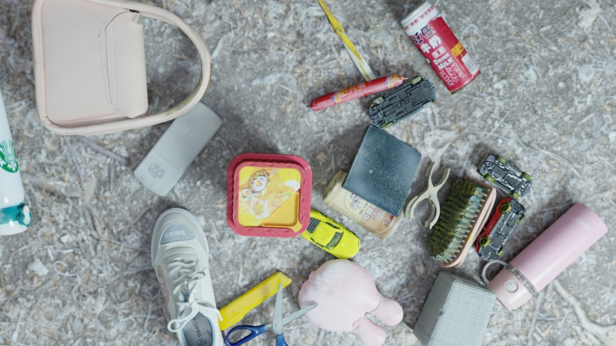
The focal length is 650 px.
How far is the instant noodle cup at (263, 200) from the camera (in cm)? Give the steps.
Edge pixels: (226, 195), (311, 195)
True size parallel to the image plane ≈ 12.1 cm
Size in the image = 311 - 226 = 85 px
Distance = focal length · true size / size in the image = 650 · 12.1 / 85 = 92.5 cm
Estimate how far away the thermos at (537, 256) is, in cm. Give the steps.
Edge pixels: (493, 292), (601, 218)
True size parallel to the image plane ≈ 20.9 cm
Size in the image = √((601 - 493)² + (292 - 218)²) = 131 px
Distance = focal length · true size / size in the image = 650 · 20.9 / 131 = 103.7 cm
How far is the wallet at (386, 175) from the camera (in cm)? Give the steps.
Edge pixels: (397, 138), (369, 202)
True size parallel to the image plane ≈ 10.4 cm
Size in the image = √((397 - 369)² + (202 - 138)²) = 70 px
Distance = focal length · true size / size in the image = 650 · 10.4 / 70 = 96.6 cm
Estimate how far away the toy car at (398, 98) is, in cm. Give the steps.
Edge pixels: (370, 119), (433, 85)
True size parallel to the image plane ≈ 10.7 cm
Size in the image = √((433 - 370)² + (119 - 85)²) = 72 px
Distance = focal length · true size / size in the image = 650 · 10.7 / 72 = 96.6 cm
